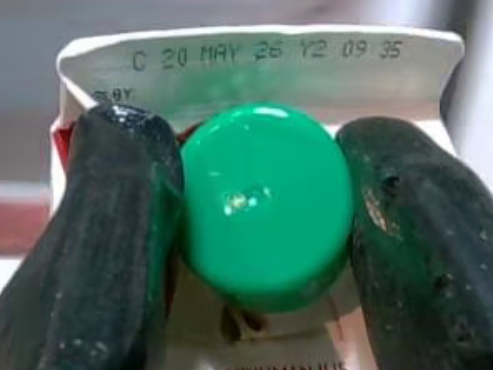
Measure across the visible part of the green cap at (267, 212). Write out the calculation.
True span ≈ 2.7 cm
Endpoints: (267, 105), (267, 310)
Span in pixels = 310 − 105 = 205 px
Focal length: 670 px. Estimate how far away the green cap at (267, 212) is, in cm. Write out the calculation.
Depth = focal length × true span ÷ span in pixels = 670 × 2.7 ÷ 205 = 8.8 cm
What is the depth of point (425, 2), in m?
0.379
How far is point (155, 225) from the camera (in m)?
0.070
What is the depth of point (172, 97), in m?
0.108
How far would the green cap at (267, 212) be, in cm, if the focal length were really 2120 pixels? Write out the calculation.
Depth = focal length × true span ÷ span in pixels = 2120 × 2.7 ÷ 205 = 27.9 cm
